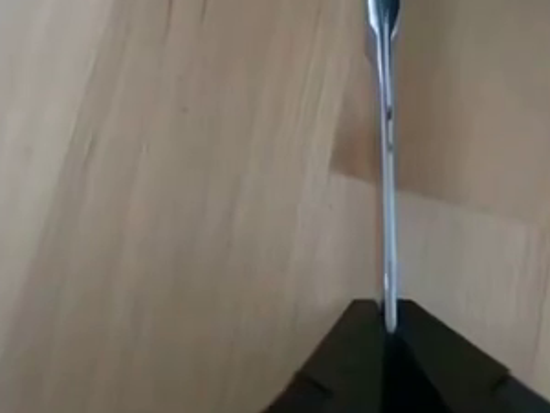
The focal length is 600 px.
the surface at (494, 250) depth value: 0.110 metres.
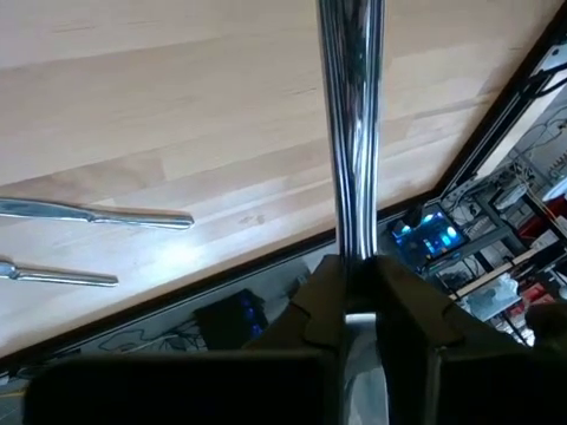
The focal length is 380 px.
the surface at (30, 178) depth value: 0.304 metres.
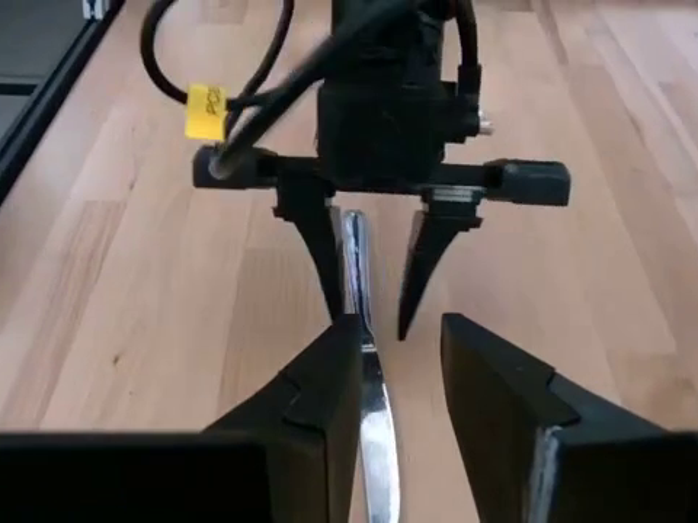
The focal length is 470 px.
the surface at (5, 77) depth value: 1.761 metres.
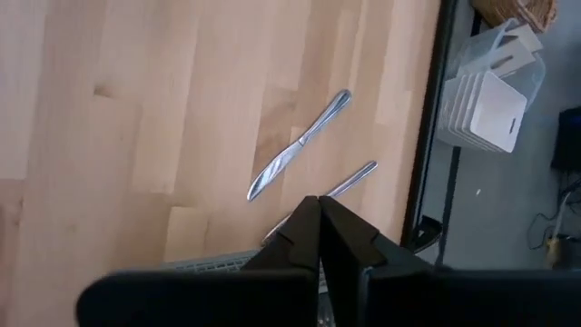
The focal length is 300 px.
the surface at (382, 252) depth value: 0.066 metres.
